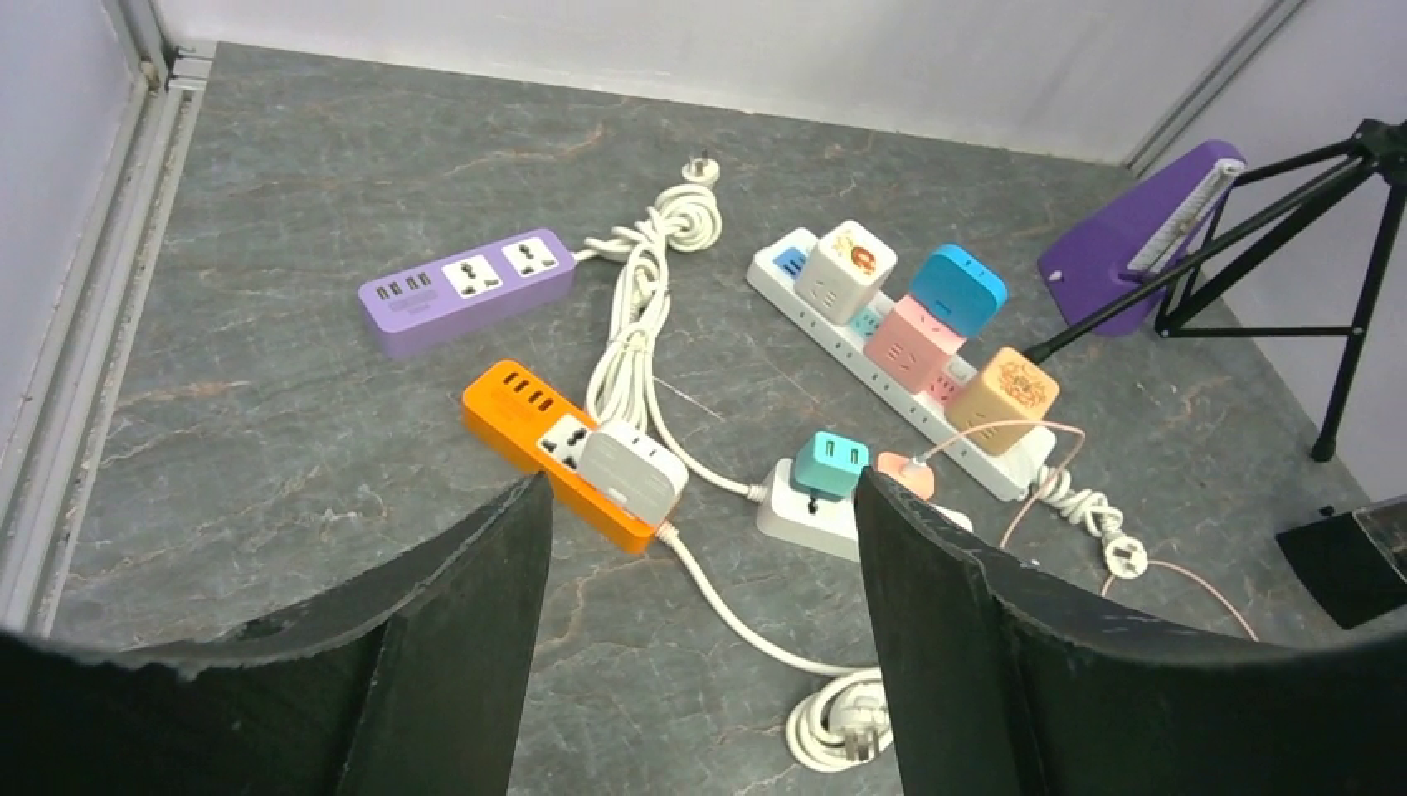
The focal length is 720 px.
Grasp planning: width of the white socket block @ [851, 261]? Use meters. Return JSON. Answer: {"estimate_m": 0.06}
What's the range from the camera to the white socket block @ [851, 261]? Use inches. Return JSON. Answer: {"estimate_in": 23}
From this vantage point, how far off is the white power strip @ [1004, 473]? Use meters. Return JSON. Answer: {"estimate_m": 0.58}
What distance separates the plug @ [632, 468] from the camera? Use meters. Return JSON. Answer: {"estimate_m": 0.44}
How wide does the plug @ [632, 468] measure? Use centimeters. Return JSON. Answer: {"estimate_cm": 7}
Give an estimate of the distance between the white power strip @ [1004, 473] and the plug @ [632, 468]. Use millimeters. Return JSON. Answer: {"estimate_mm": 317}
